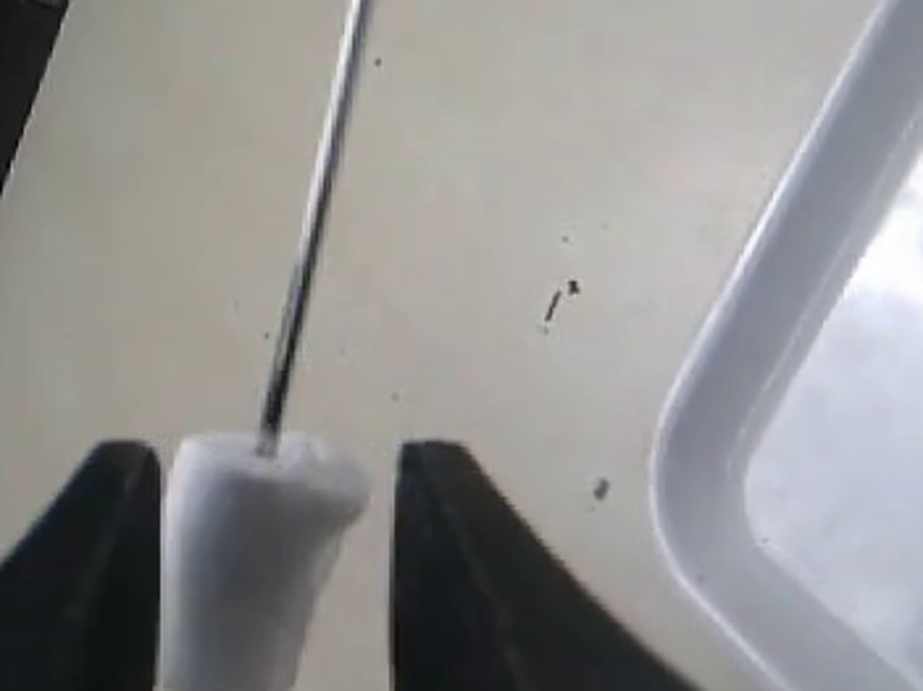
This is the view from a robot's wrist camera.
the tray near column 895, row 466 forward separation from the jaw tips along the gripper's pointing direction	9.4 centimetres
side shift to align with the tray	Right by 10.8 centimetres
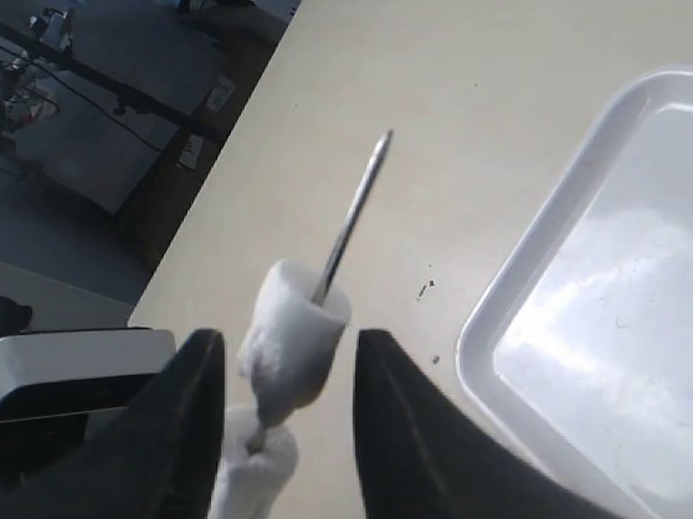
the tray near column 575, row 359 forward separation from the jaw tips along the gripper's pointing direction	13.6 centimetres
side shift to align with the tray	Right by 13.0 centimetres
